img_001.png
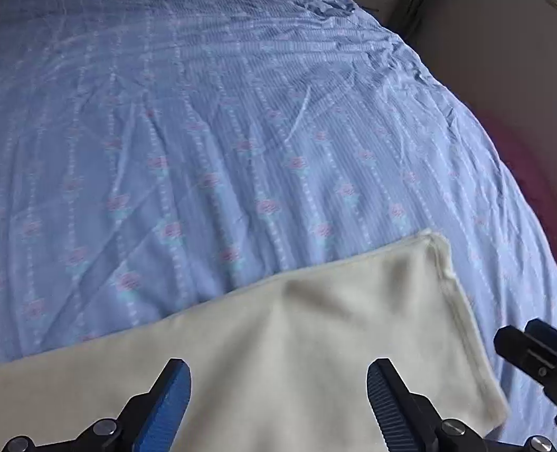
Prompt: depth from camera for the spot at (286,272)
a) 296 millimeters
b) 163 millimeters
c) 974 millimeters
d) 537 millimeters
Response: a

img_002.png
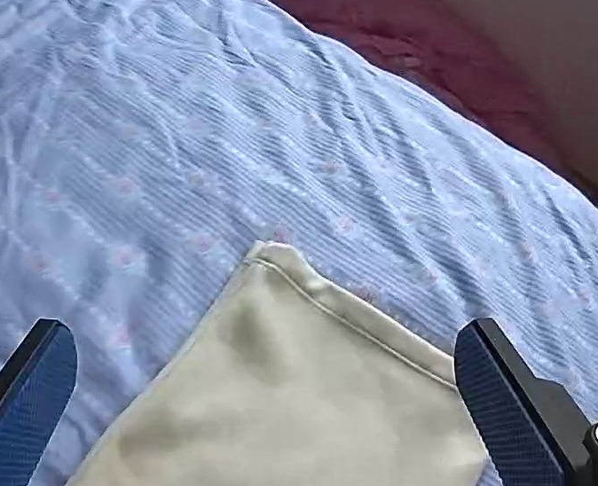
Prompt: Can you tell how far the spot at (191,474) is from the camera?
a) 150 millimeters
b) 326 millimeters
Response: b

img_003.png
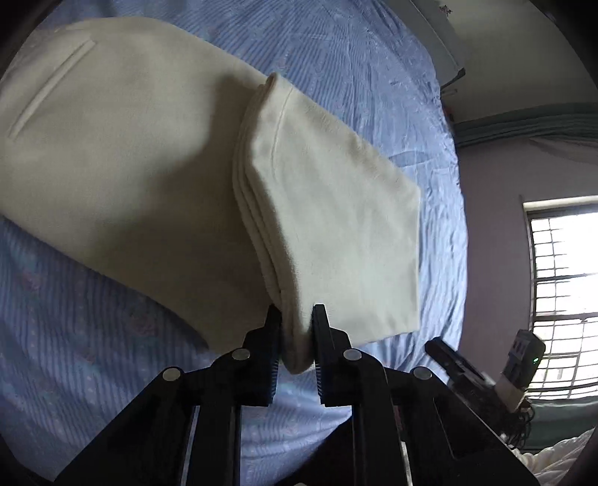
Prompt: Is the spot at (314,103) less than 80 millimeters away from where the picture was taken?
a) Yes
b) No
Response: b

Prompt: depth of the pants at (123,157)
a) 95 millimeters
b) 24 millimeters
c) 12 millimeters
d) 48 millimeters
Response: a

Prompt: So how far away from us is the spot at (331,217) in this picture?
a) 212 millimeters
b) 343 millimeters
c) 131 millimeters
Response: a

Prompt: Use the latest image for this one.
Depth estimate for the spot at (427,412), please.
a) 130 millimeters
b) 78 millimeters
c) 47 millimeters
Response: c

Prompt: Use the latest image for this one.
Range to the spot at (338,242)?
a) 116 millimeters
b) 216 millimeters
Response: b

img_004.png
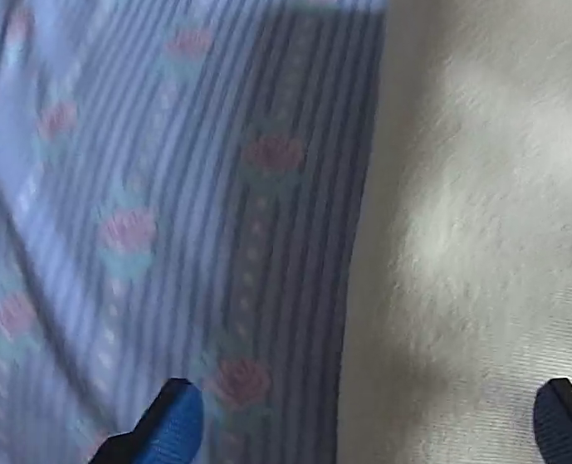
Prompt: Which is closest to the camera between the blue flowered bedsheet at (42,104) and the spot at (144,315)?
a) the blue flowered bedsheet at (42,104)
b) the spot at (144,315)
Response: b

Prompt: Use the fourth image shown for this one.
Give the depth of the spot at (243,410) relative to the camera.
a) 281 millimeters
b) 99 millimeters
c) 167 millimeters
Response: c

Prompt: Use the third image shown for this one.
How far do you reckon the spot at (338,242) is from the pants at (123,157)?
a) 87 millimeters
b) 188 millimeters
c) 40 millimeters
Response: b

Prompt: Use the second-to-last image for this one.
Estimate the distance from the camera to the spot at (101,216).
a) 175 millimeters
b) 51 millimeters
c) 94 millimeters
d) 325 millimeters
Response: c

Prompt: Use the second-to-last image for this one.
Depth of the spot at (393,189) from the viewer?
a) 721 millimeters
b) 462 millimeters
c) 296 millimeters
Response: c

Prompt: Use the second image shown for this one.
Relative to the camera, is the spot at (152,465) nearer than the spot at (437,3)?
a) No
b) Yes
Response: b

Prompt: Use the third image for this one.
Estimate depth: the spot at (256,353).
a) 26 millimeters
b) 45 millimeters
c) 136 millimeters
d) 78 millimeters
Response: d

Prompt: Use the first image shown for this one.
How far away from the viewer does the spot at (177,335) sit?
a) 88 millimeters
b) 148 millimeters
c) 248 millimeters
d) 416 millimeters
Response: c

